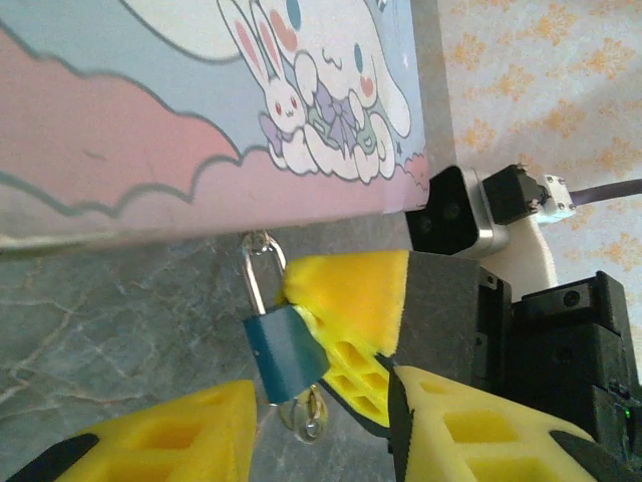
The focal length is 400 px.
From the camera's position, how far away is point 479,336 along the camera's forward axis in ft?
0.428

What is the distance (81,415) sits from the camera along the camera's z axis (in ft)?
0.363

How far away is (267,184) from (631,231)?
2.268ft

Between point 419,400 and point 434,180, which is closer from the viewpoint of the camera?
point 419,400

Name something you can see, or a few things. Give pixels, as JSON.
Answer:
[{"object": "ring", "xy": [309, 425]}]

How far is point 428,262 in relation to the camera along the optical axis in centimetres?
12.8

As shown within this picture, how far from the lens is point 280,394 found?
0.108 metres

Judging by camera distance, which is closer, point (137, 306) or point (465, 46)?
point (137, 306)

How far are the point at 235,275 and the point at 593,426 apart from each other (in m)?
0.132

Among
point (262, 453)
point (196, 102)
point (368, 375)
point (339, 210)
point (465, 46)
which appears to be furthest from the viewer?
point (465, 46)

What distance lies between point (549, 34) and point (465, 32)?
4.90 inches

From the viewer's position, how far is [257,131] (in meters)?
0.073

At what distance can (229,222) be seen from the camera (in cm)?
6.5

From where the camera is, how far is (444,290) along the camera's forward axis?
0.413 feet

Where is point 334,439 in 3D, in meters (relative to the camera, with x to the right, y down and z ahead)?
(0.011, 0.115, 0.230)

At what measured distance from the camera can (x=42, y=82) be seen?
0.042m

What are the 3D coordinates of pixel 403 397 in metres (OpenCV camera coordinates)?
(0.017, 0.030, 0.075)

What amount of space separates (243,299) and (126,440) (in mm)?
109
